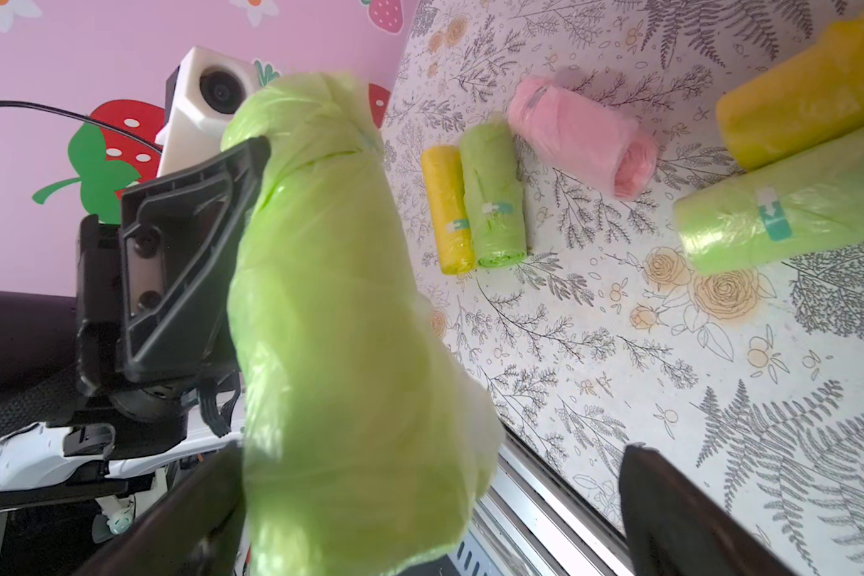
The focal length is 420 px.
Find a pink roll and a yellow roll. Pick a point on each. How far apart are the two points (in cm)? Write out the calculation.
Pink roll: pixel (588, 140), depth ≈ 31.8 cm
Yellow roll: pixel (442, 159), depth ≈ 46.1 cm
Difference in the image plane ≈ 10.6 cm
Depth difference = 46.1 − 31.8 = 14.3 cm
Total distance = √(difference in the image plane² + depth difference²) = √(10.6² + 14.3²) = 17.8 cm
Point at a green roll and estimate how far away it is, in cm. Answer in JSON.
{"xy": [852, 203], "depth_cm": 21.7}
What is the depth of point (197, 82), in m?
0.183
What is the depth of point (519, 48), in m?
0.468
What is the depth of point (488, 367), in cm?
42.7
